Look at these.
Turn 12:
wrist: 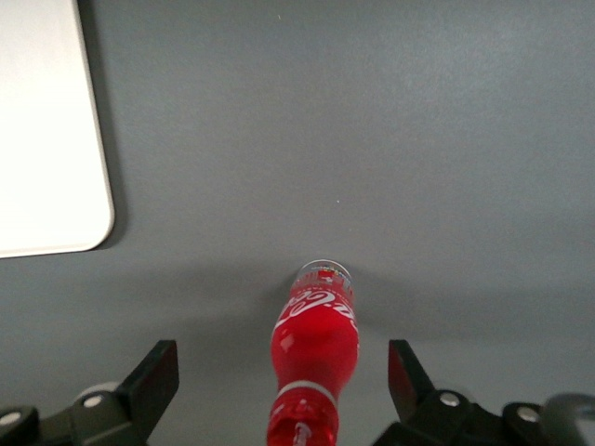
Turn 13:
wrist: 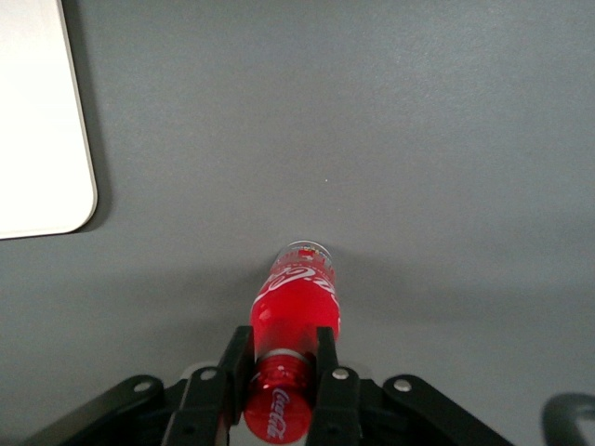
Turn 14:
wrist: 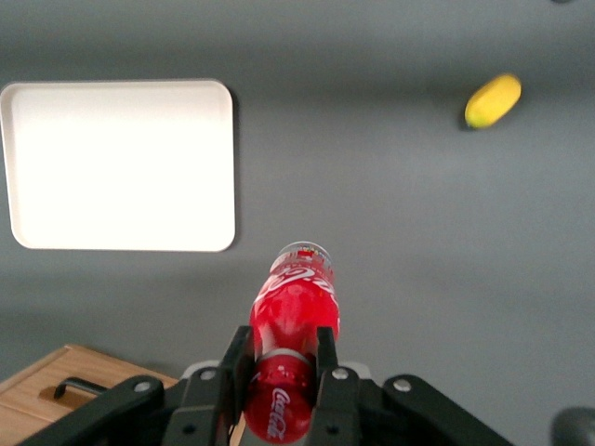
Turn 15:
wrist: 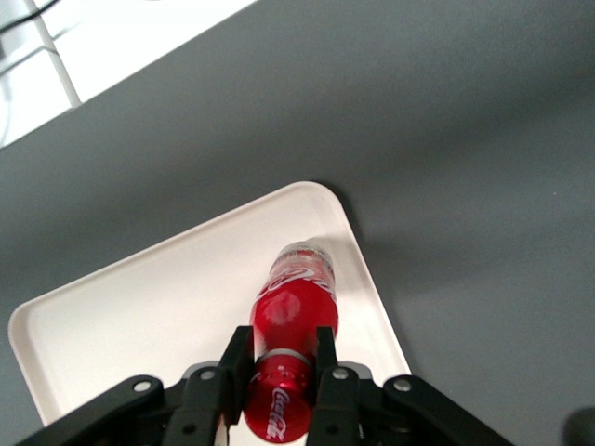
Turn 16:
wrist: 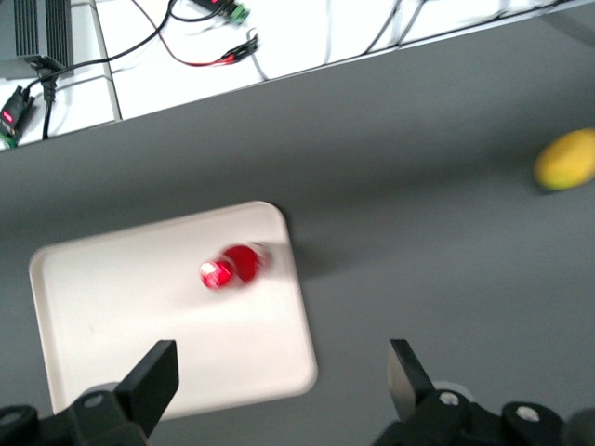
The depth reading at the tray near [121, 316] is 51 centimetres.
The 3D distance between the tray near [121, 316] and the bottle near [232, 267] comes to 22 centimetres.
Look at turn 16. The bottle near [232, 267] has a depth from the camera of 41 centimetres.
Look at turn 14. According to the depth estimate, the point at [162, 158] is 57 centimetres from the camera.
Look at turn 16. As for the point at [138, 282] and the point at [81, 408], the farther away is the point at [138, 282].
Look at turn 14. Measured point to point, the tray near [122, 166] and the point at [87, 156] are 6 centimetres apart.
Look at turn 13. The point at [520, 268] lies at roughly 30 centimetres from the camera.
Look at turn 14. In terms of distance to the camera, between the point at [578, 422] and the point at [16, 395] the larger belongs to the point at [578, 422].
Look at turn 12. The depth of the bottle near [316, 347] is 17 centimetres.
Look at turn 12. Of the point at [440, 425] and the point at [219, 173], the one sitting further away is the point at [219, 173].
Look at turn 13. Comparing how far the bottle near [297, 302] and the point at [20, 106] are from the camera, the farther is the point at [20, 106].
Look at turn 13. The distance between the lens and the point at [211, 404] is 9 centimetres.
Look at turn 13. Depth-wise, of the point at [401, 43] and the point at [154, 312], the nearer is the point at [401, 43].
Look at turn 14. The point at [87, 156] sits 57 centimetres from the camera.
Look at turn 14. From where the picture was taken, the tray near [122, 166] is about 57 centimetres away.
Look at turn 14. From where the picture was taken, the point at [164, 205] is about 58 centimetres away.
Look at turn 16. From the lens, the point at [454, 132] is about 50 centimetres away.
